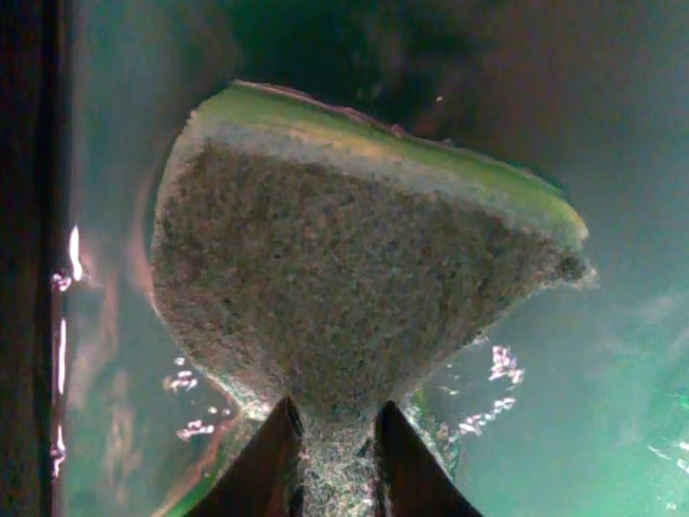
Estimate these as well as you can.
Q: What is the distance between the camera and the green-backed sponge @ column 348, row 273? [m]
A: 0.073 metres.
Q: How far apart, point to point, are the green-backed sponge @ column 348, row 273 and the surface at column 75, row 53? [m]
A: 0.056 metres.
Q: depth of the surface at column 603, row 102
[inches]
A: 3.3 inches.
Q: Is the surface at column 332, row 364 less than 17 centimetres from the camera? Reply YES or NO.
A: YES.
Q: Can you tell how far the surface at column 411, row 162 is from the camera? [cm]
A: 7.0 centimetres.
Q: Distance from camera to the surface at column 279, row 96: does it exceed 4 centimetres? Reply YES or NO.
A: YES.
